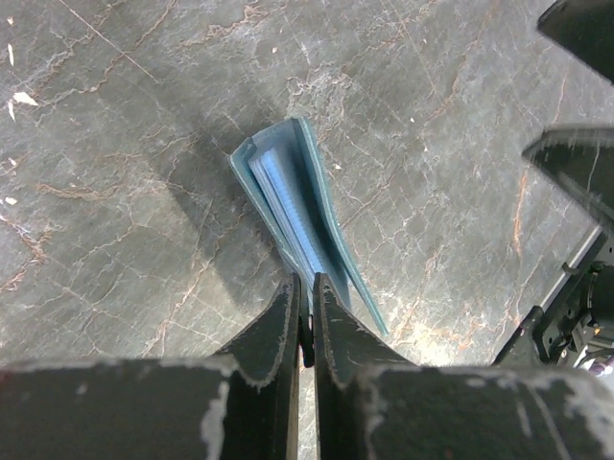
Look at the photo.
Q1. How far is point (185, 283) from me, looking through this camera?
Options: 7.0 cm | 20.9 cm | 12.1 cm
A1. 20.9 cm

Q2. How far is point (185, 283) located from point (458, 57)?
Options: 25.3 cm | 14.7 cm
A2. 25.3 cm

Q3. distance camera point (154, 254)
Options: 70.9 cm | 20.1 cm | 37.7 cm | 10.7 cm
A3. 20.1 cm

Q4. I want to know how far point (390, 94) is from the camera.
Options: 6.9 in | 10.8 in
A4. 10.8 in

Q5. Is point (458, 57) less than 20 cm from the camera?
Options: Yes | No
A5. No

